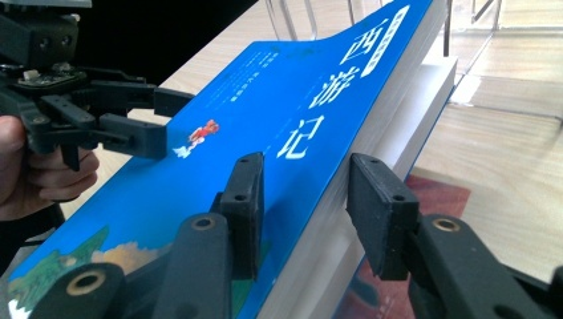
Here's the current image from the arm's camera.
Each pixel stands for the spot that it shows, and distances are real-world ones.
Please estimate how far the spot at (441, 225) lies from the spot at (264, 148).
91 mm
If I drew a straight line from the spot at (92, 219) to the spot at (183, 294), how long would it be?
160 mm
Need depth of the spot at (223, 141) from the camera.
175 mm
